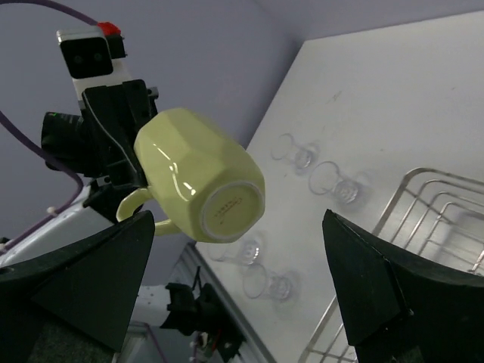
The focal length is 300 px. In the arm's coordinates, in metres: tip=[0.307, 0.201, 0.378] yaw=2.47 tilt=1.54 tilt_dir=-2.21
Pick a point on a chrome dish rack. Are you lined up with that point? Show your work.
Chrome dish rack: pixel (432, 217)
Going straight down, the gripper lands at: (475, 323)
Offset right in the image ≈ 0.003 m
Offset up in the image ≈ 0.141 m
Image right, in the arm's axes = (cos(yaw), sin(yaw)) = (cos(2.47), sin(2.47)) = (-0.783, 0.622)
Image up, in the arm's axes = (-sin(yaw), cos(yaw)) = (-0.622, -0.783)
Move = offset right × image right + offset up × image up = 0.003 × (-0.783, 0.622) + 0.141 × (-0.622, -0.783) = (-0.090, -0.109) m
Target = tip + move = (0.307, 0.201) + (-0.090, -0.109) = (0.217, 0.092) m
Distance to move = √((-0.090)² + (-0.109)²) = 0.141 m
Lined up (within 0.02 m)? 0.141 ≥ 0.02, so no
